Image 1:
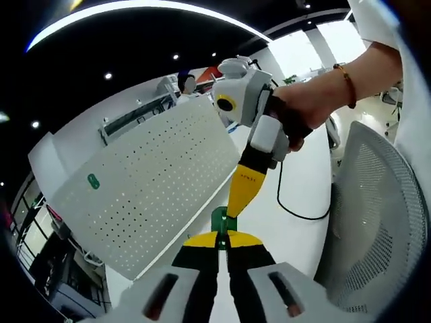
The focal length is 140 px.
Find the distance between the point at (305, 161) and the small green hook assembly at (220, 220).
44.2cm

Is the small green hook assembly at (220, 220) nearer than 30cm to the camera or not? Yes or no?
Yes

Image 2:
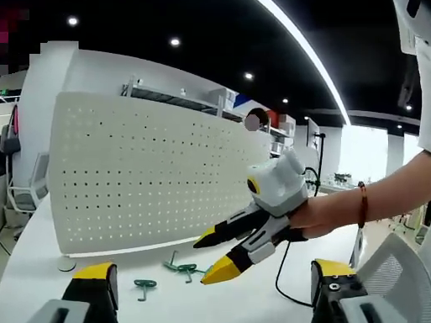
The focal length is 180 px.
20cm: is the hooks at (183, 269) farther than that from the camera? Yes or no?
Yes

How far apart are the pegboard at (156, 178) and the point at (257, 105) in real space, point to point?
460.3cm

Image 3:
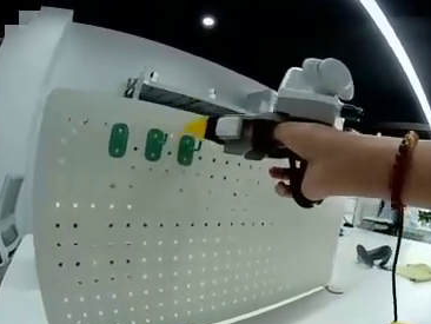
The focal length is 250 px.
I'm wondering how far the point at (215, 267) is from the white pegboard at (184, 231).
9.3cm

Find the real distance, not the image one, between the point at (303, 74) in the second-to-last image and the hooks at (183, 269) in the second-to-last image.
408.3cm

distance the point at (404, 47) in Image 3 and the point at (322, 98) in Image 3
251.2cm

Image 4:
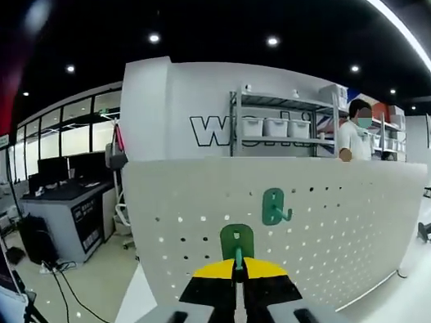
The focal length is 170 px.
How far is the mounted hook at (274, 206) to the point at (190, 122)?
252.7cm

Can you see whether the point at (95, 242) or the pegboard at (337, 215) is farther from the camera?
The point at (95, 242)

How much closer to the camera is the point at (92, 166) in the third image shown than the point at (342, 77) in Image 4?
232.2cm

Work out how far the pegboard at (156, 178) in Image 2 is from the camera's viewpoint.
41.0cm

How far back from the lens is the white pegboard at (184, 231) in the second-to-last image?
37.4cm

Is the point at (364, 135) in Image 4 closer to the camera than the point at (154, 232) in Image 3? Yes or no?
No

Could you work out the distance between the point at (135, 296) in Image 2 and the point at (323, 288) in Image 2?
31.3cm

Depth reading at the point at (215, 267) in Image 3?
40.4cm

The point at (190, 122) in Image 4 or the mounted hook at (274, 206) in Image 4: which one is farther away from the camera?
The point at (190, 122) in Image 4

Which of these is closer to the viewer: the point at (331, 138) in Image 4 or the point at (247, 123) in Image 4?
The point at (247, 123) in Image 4

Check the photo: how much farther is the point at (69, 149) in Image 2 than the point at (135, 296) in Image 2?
4.7cm

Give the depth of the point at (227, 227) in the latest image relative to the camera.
11.8cm

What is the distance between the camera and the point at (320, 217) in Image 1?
23.9cm

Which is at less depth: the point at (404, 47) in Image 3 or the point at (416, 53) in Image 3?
The point at (404, 47) in Image 3

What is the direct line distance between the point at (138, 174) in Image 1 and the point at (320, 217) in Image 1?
48.9cm

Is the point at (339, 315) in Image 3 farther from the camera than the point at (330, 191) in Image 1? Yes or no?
Yes

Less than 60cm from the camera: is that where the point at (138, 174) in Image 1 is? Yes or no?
Yes

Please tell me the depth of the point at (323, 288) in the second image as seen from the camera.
6.3cm

